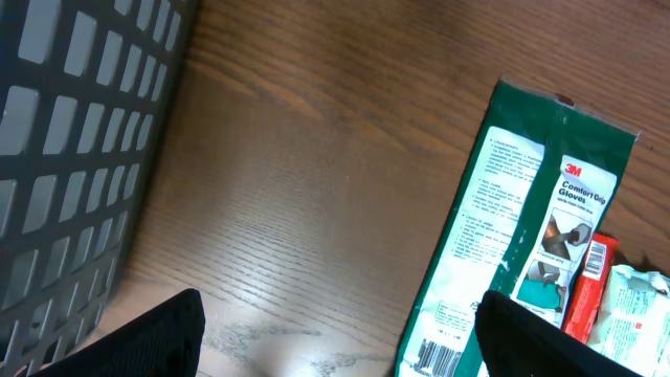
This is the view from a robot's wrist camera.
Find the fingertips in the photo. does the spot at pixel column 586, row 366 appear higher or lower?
lower
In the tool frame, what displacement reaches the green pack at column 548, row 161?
right: 7.1 inches / down: 1.4 inches / forward: 7.9 inches
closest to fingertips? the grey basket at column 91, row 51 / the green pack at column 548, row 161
grey basket
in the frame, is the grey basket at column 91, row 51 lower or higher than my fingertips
higher
